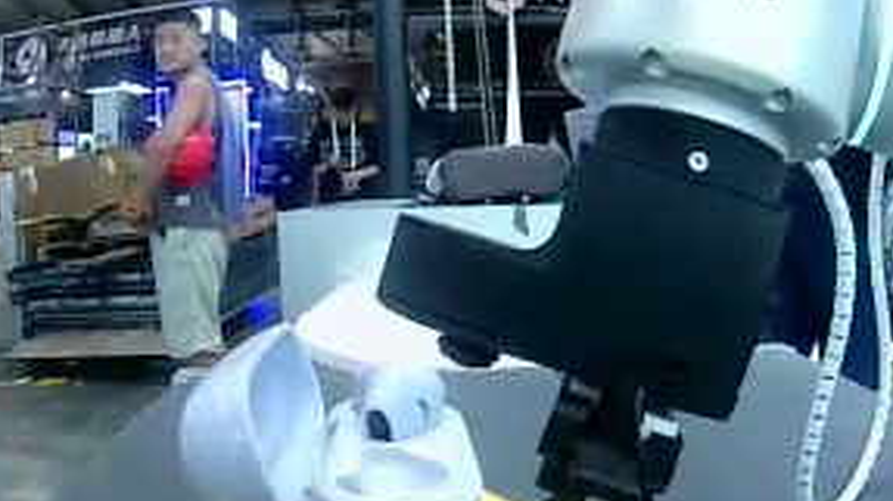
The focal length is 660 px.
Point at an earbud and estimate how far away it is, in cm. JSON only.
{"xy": [399, 399], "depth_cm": 9.8}
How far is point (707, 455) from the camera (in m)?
0.405
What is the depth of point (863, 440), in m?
0.381
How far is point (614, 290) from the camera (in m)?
0.164
